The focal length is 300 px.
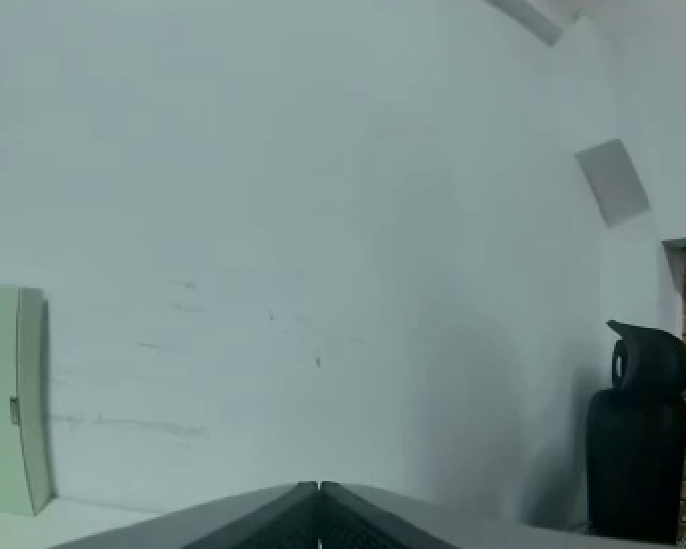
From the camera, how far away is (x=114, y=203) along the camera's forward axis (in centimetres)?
37.0

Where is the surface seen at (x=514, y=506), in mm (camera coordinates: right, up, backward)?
(420, -519, -530)

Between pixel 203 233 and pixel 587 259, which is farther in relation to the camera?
pixel 587 259

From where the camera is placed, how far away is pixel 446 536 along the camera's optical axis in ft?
0.190

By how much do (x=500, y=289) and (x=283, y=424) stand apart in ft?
1.590

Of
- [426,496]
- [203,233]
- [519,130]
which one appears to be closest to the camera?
[203,233]

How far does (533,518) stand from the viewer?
55.1 cm

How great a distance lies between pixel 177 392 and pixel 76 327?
17.5 centimetres

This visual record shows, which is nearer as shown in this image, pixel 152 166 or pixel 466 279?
pixel 152 166

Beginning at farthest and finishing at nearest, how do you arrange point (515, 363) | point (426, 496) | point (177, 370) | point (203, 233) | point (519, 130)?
point (519, 130), point (515, 363), point (426, 496), point (203, 233), point (177, 370)

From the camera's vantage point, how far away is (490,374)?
542 mm

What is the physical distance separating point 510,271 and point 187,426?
65.7 centimetres

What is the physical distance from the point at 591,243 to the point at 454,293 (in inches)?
22.11

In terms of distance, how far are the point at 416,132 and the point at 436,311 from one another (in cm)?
34.2

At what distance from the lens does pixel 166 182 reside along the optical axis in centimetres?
40.0

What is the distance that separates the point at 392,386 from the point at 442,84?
25.24 inches

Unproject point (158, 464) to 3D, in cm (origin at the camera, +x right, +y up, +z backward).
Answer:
(-26.4, -26.4, -32.6)

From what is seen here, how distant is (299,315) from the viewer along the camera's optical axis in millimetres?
434

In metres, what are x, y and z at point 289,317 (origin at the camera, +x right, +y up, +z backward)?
(-0.078, -0.061, -0.428)

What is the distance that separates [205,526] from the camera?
0.057 metres

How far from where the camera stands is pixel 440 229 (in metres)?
0.548

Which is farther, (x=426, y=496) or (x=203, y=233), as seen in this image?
(x=426, y=496)

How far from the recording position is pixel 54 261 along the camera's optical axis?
326 millimetres
